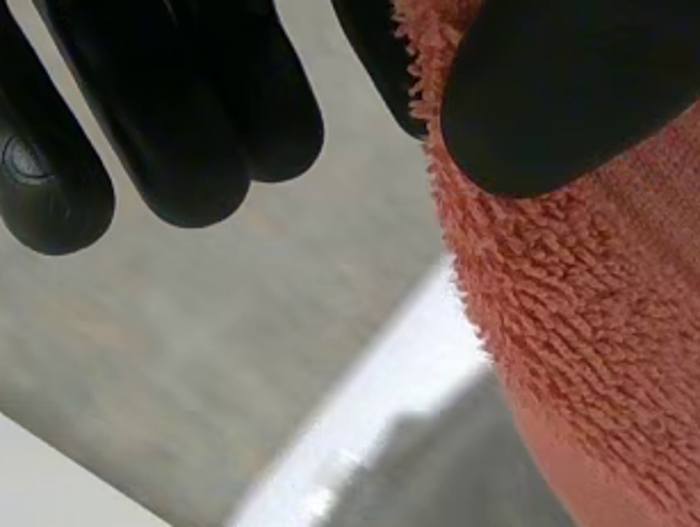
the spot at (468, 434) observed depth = 50.0 cm
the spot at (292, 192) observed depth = 74.1 cm
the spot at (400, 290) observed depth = 78.3 cm
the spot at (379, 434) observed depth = 66.8 cm
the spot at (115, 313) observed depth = 73.0 cm
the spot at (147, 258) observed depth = 72.5 cm
